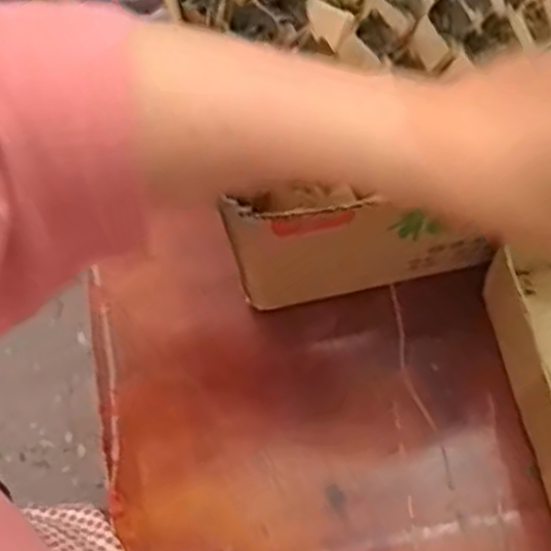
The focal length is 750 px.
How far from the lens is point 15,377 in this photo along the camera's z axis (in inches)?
56.56

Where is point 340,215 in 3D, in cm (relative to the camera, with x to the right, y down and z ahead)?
(3.5, -3.0, 39.1)

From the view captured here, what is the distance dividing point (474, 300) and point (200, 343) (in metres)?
0.18

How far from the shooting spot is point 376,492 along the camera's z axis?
45.5 centimetres

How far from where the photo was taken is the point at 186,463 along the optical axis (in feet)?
1.56

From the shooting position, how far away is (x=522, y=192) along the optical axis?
28.0 cm

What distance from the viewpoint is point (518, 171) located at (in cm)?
27.5

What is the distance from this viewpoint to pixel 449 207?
28.9 centimetres

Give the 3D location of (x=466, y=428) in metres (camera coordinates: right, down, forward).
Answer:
(0.121, 0.097, 0.458)

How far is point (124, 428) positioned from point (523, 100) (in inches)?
12.85

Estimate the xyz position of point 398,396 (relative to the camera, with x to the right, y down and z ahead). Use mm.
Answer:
(80, 79, 476)

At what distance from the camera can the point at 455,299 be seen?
1.621 feet

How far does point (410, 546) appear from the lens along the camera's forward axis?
1.430 ft

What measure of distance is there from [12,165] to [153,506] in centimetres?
26.3

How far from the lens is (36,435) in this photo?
4.533ft

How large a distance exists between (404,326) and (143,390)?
0.572ft

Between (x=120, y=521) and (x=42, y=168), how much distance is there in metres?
0.26
